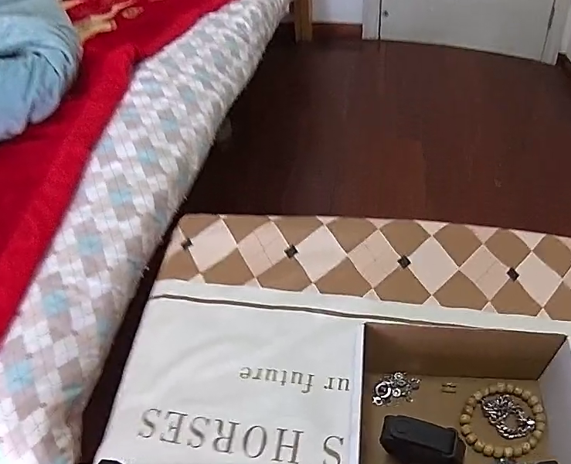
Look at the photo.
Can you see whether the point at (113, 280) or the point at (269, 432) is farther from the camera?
The point at (113, 280)
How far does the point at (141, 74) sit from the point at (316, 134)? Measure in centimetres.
79.0 centimeters
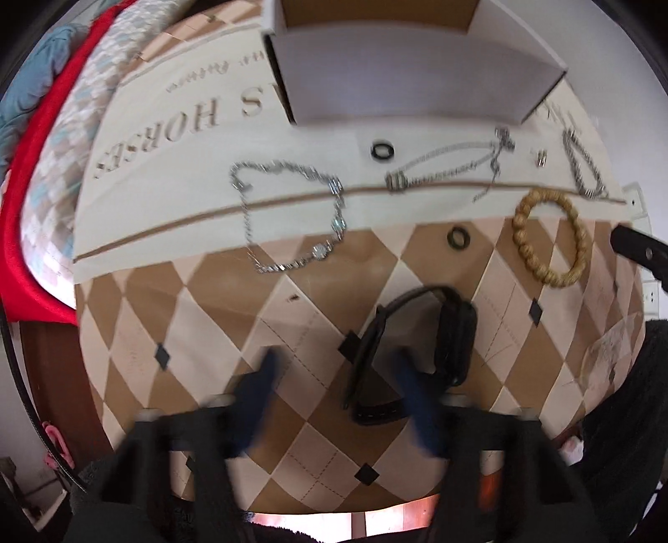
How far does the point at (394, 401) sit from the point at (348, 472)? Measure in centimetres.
5.8 centimeters
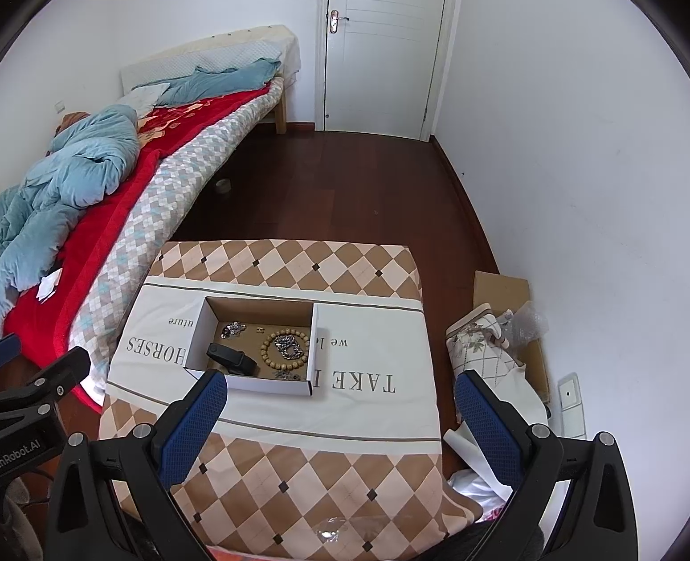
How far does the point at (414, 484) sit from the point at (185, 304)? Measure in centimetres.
49.6 centimeters
